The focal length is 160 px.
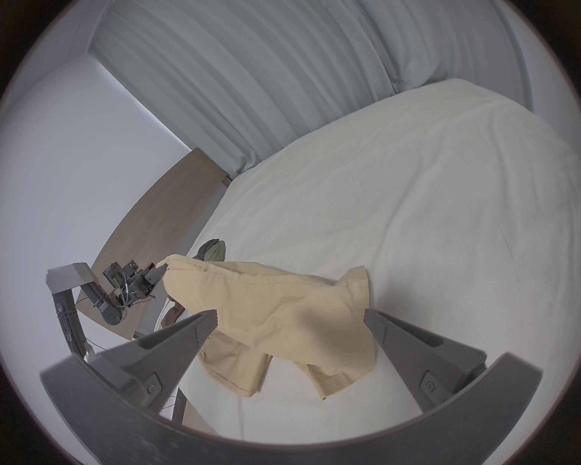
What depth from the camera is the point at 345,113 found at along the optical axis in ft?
2.815

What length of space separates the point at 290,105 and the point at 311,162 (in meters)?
0.612

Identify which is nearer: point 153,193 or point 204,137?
point 153,193

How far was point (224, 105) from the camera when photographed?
2.982 feet

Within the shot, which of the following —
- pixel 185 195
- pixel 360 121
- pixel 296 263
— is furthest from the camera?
pixel 185 195

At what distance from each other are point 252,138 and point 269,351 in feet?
4.395

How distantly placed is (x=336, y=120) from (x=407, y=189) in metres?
0.915

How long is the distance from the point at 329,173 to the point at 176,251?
3.483 ft

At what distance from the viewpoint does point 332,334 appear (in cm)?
16.1

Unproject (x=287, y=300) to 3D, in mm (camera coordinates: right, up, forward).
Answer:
(-3, -93, 206)

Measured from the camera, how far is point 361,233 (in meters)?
0.287

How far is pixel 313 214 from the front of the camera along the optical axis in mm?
417

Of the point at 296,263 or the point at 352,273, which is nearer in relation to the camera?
the point at 352,273

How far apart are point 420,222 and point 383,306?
0.508ft

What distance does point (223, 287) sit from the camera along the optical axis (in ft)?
0.898

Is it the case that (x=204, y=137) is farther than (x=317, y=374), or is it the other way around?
(x=204, y=137)

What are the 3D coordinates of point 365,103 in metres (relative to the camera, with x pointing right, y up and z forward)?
(0.490, 0.844, 0.782)

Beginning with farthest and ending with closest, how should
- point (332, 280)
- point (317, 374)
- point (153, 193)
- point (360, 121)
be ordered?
point (153, 193) > point (360, 121) > point (332, 280) > point (317, 374)

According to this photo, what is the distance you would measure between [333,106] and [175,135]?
134.1 centimetres

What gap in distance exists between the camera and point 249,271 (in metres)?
0.322

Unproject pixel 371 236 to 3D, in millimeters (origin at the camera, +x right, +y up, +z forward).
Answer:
(150, -7, 270)

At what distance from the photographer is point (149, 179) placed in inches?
35.12

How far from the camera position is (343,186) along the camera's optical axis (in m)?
0.411
